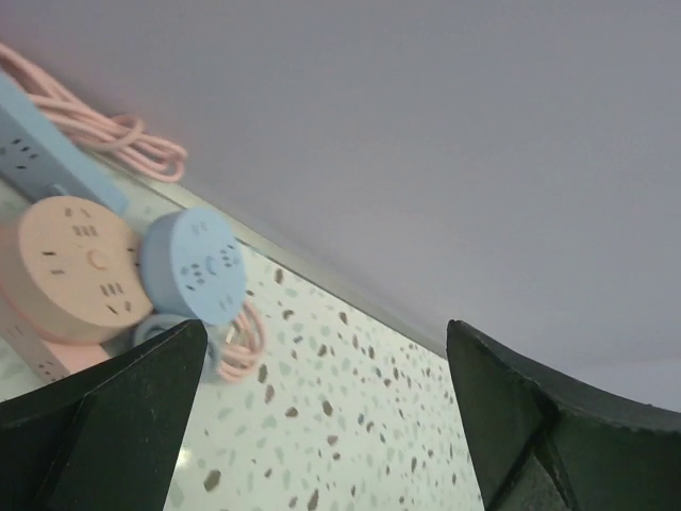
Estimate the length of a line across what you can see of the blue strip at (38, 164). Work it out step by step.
Actual span ~ 5.0 cm
Edges: (16, 188), (65, 138)
Span in the image = sqrt((65 - 16)**2 + (188 - 138)**2) = 70 px
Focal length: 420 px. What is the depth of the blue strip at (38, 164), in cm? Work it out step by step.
Depth = focal length * actual span / span in the image = 420 * 5.0 / 70 = 30.0 cm
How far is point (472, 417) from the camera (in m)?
0.12
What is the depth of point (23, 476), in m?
0.06
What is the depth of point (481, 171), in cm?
39.1
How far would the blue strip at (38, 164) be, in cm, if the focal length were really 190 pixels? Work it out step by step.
Depth = focal length * actual span / span in the image = 190 * 5.0 / 70 = 13.6 cm
